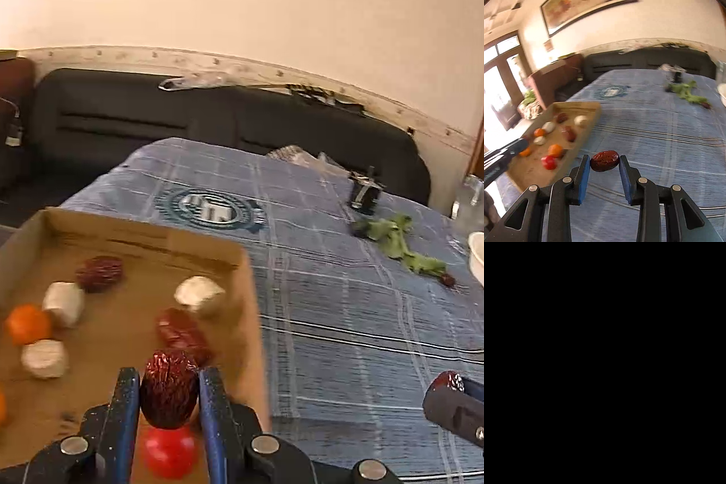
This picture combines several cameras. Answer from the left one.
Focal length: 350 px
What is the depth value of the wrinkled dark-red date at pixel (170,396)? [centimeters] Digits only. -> 10.7
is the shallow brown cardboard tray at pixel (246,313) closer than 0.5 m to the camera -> yes
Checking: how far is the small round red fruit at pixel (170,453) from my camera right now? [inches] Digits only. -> 6.1
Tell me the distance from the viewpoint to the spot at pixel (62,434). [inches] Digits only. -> 6.4
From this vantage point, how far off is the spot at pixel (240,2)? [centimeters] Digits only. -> 137.9
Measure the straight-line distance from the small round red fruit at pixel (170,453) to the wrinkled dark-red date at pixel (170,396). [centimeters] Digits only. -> 7.6
